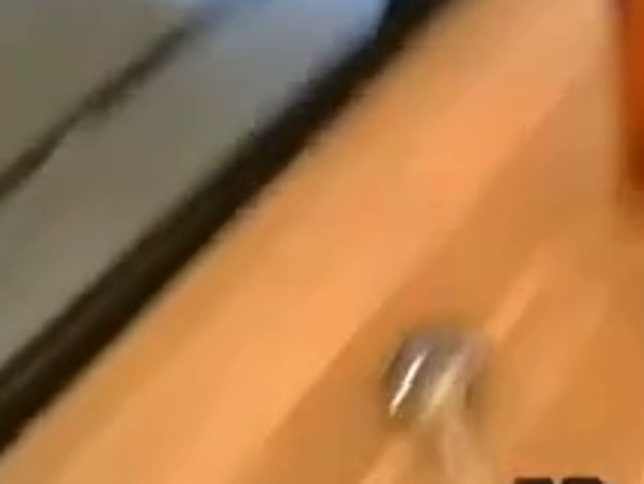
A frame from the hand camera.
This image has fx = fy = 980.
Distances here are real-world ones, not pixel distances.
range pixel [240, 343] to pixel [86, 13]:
78.6 inches.
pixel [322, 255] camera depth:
19.2 inches.
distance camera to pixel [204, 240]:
20.0 inches.
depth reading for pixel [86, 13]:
91.2 inches.
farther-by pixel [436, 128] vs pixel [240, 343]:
3.5 inches.
